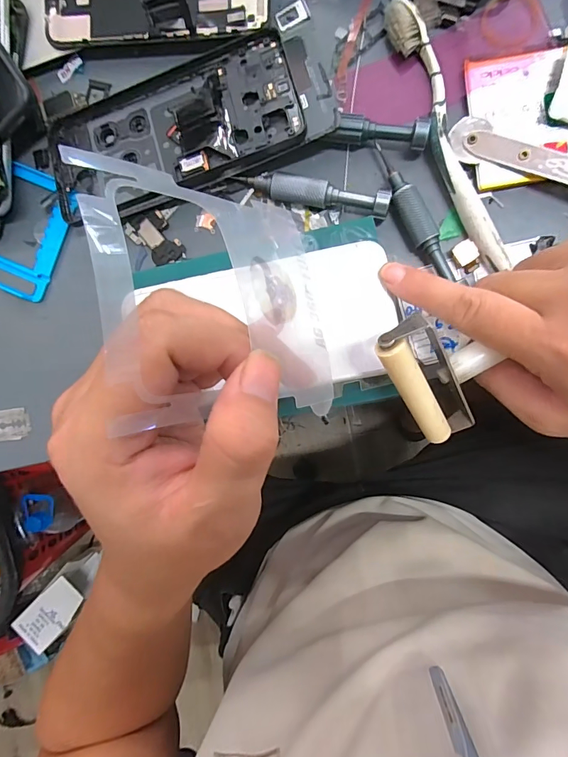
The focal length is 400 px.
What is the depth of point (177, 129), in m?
0.247
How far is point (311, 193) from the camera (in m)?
0.237
